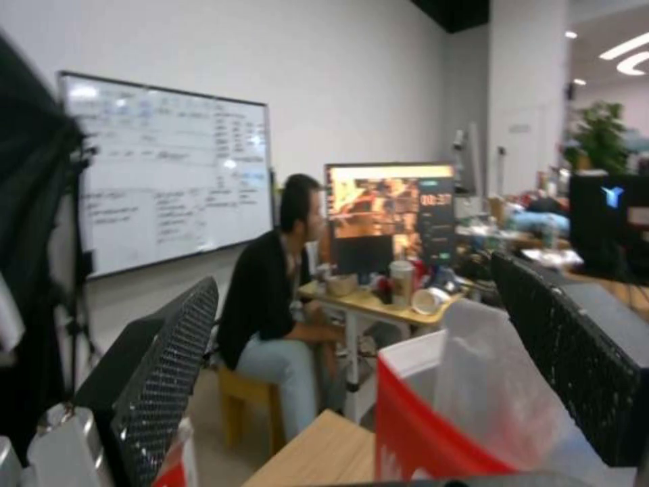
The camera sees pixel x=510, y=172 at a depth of 202.0 in.
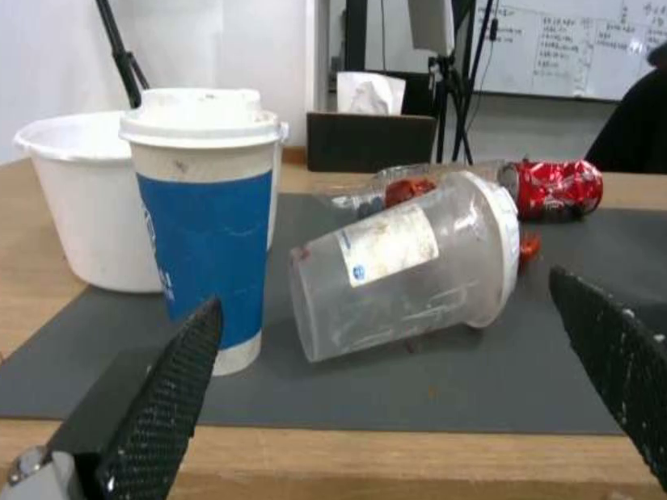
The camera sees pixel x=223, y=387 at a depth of 9.4 in.
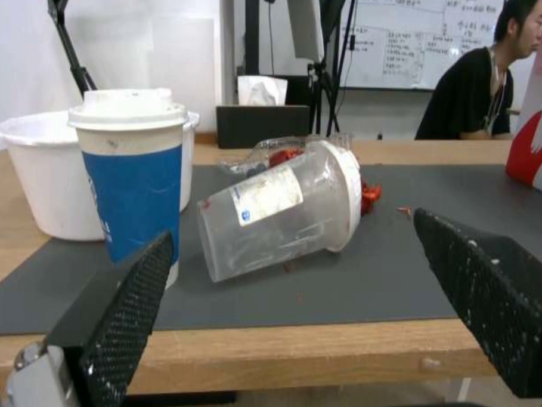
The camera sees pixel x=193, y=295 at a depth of 9.8 in.
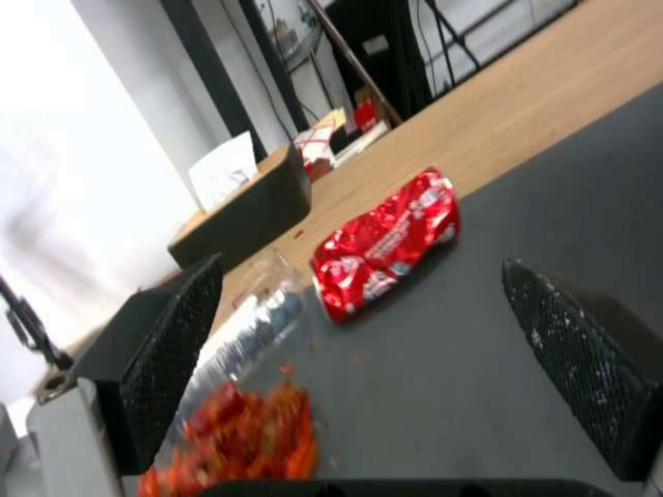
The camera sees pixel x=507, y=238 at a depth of 11.3 in.
